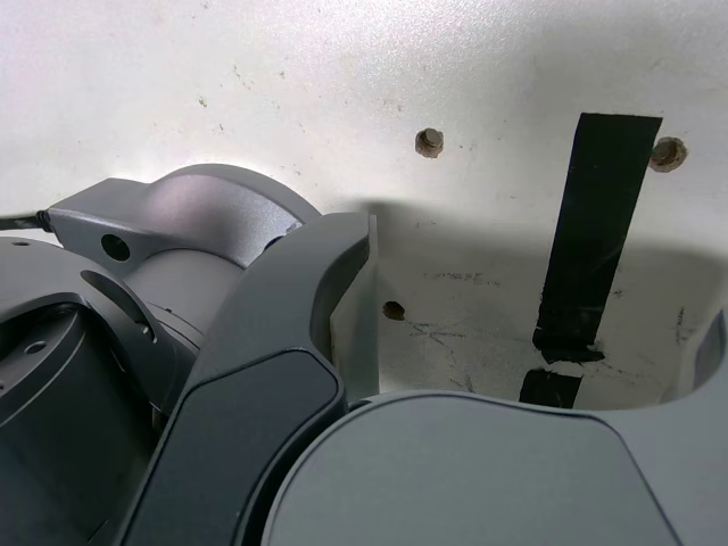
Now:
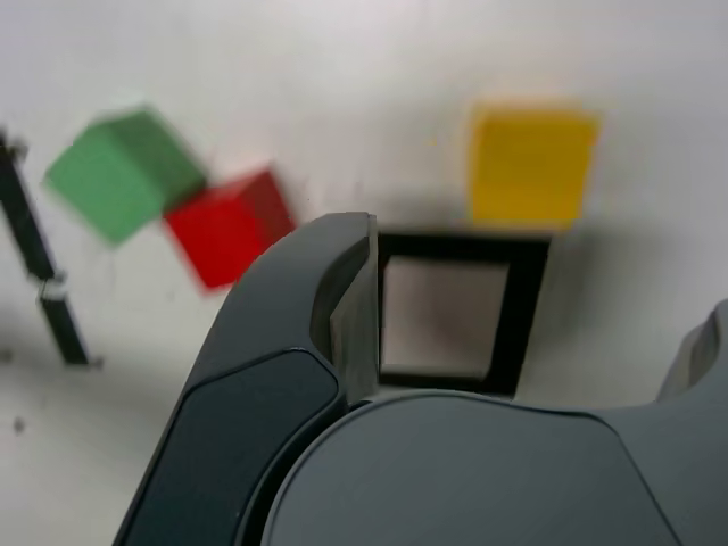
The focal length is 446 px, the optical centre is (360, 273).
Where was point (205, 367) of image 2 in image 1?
on the gripper
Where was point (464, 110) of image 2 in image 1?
out of view
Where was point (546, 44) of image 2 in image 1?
out of view
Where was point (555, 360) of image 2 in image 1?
out of view
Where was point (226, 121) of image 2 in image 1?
out of view
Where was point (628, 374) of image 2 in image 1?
out of view
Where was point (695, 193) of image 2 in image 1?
out of view
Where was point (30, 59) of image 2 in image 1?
out of view
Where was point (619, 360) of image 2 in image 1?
out of view
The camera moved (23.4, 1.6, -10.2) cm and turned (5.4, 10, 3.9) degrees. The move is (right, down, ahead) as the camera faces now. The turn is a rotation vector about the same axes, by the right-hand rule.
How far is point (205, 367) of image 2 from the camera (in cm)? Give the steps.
Match in image 1: it moves with the camera, so can't triangulate
Depth ~ 7.5 cm
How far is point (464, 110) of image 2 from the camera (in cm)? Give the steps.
Match in image 1: out of view, so can't triangulate
Depth ~ 18.0 cm
